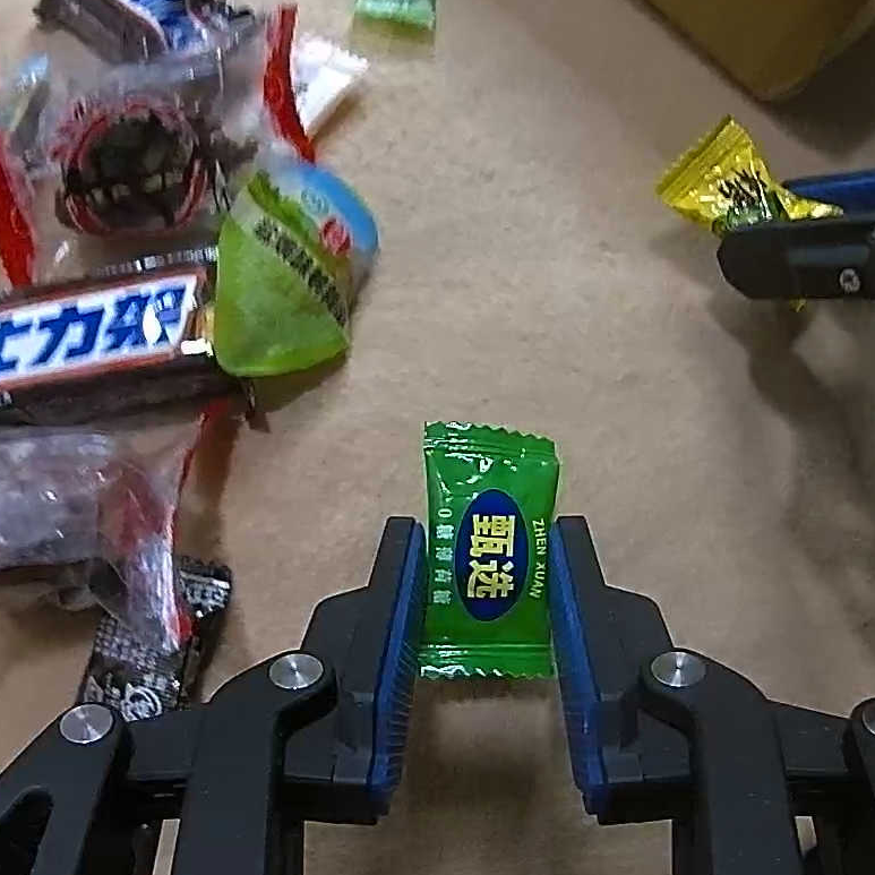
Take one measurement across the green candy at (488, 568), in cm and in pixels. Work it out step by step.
True size ≈ 4.5 cm
Endpoints: (487, 674), (491, 426)
Size in the image = sqrt((491 - 487)^2 + (674 - 426)^2) = 248 px
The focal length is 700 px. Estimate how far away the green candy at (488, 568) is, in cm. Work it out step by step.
Distance from the camera = focal length * true size / size in the image = 700 * 4.5 / 248 = 12.7 cm
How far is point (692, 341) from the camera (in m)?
0.172
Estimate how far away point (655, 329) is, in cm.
17.1
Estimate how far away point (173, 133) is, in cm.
13.2
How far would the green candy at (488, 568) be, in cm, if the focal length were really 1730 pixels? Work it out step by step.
Distance from the camera = focal length * true size / size in the image = 1730 * 4.5 / 248 = 31.4 cm
